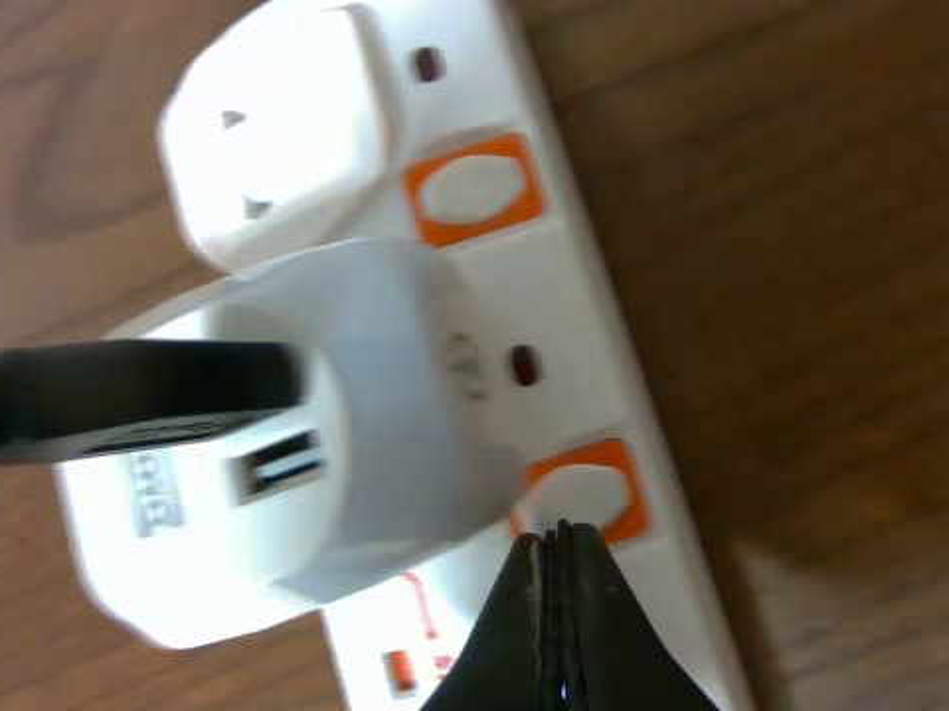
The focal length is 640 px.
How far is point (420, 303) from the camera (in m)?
0.08
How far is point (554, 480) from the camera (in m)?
0.10
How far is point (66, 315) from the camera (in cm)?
17.8
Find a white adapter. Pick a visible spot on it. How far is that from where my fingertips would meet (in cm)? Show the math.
Where the fingertips would meet: pixel (534, 587), depth ≈ 9.5 cm
White adapter: pixel (240, 526), depth ≈ 8.2 cm
Ahead = object depth − fingertip depth = 8.2 − 9.5 = -1.3 cm
Right of the fingertips ≈ -3.8 cm
Down from the fingertips ≈ -1.2 cm
Straight-line distance = √(ahead² + right² + down²) = √((-1.3)² + (-3.8)² + (-1.2)²) = 4.2 cm
